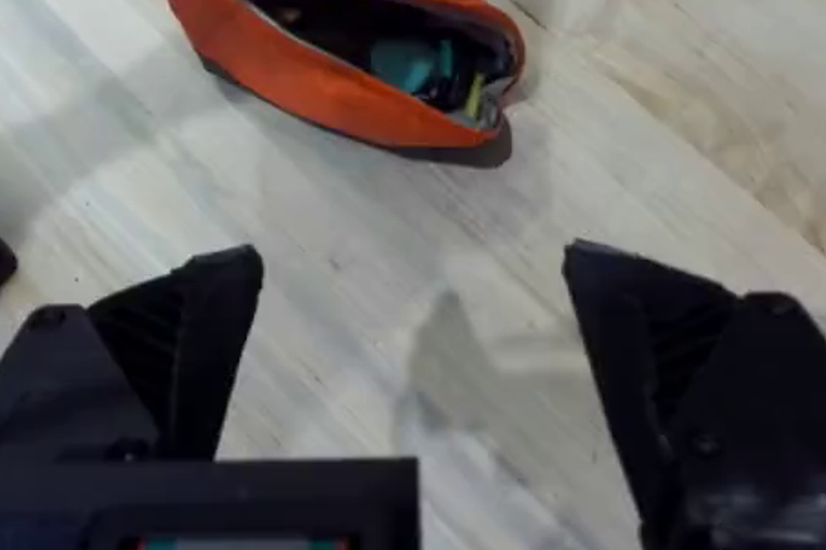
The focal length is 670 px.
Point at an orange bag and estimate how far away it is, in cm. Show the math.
Location: (373, 50)
Opposite edges: (174, 12), (508, 88)
Apparent size = sqrt((508 - 174)^2 + (88 - 12)^2) = 343 px
True size ≈ 22.2 cm
Depth = focal length * true size / apparent size = 670 * 22.2 / 343 = 43.4 cm
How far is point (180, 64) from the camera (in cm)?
48.9
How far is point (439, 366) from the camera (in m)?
0.43
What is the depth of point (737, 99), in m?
0.41
